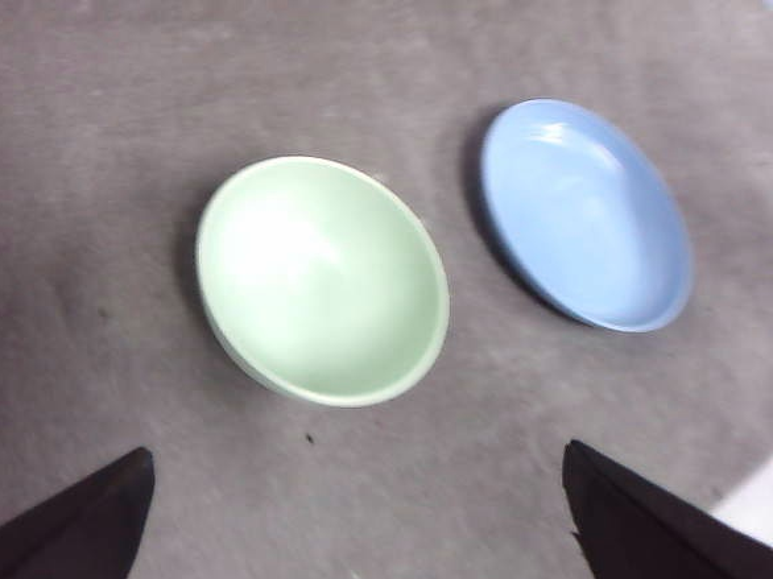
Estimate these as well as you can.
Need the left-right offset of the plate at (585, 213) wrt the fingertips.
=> 18.5 cm right to line up with the plate at (585, 213).
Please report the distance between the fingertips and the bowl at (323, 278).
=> Approximately 23.9 cm.
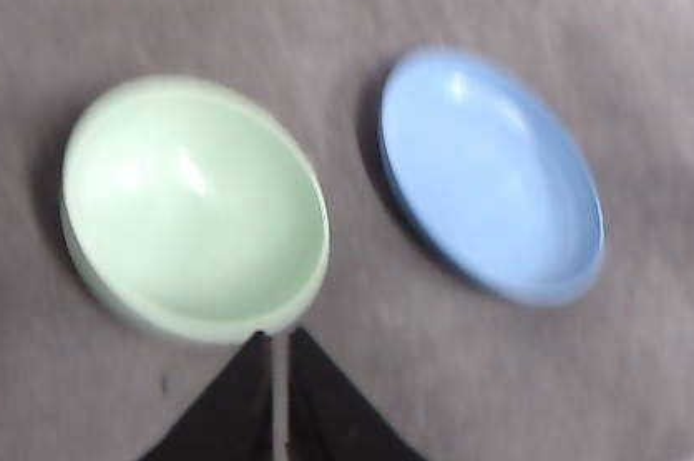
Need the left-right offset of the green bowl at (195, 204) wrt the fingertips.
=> 4.8 cm left to line up with the green bowl at (195, 204).
